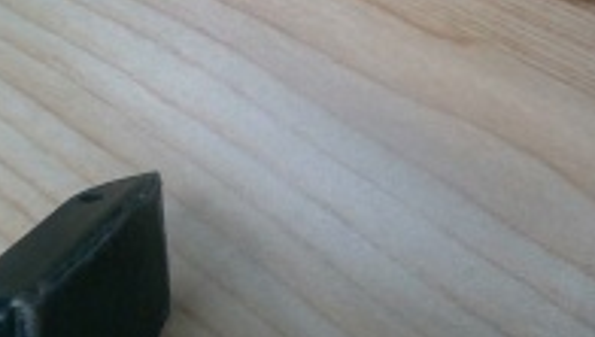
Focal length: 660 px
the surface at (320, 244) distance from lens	10.6 cm.
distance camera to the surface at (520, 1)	12.7 cm.
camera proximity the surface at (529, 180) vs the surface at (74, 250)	The surface at (74, 250).
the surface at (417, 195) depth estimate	10.9 cm.
